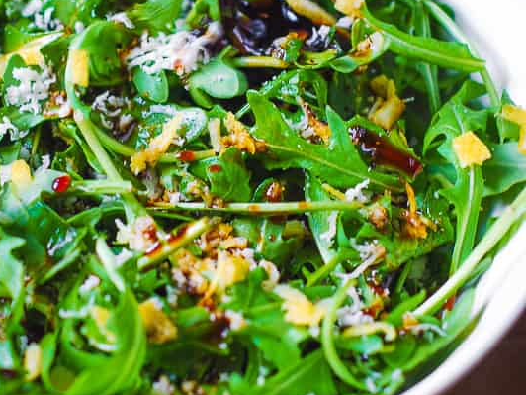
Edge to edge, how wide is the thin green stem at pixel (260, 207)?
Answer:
0.3 cm
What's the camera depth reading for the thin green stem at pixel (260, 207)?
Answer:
42.0 cm
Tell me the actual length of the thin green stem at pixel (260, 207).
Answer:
6.1 cm
